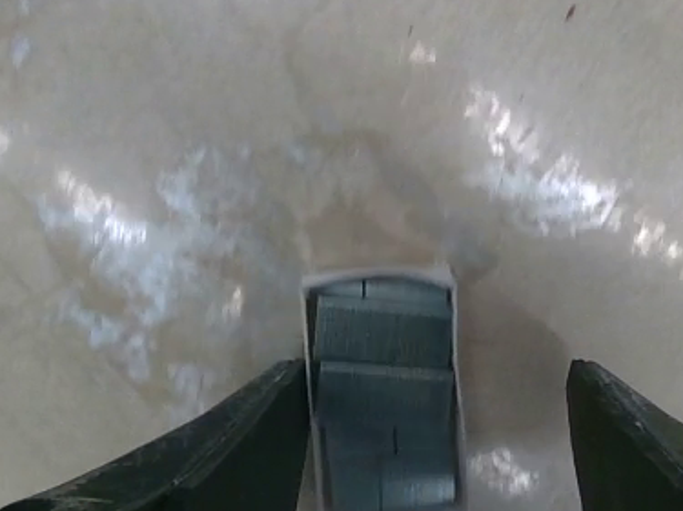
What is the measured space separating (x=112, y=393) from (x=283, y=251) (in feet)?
0.158

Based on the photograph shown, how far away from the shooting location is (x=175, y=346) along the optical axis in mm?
156

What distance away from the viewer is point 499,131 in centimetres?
14.3

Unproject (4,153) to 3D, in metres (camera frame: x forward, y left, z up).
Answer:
(0.151, 0.065, 0.020)

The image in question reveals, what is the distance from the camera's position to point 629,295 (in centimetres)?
14.7

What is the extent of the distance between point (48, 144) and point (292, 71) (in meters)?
0.050

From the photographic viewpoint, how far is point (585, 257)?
5.76 inches

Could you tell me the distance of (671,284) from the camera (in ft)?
0.479

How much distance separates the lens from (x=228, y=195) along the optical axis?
0.149 meters

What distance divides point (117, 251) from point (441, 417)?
2.91 inches

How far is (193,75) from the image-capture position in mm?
146

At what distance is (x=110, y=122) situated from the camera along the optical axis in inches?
5.85

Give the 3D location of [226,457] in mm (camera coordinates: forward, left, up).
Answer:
(95, 15, -26)

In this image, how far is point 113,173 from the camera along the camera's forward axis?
15.0 centimetres

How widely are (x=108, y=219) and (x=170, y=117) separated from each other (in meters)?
0.024

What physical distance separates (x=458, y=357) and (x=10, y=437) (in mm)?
97

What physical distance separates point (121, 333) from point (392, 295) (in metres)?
0.058

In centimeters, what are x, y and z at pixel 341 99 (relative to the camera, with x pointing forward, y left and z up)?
(14.4, 0.0, 3.1)
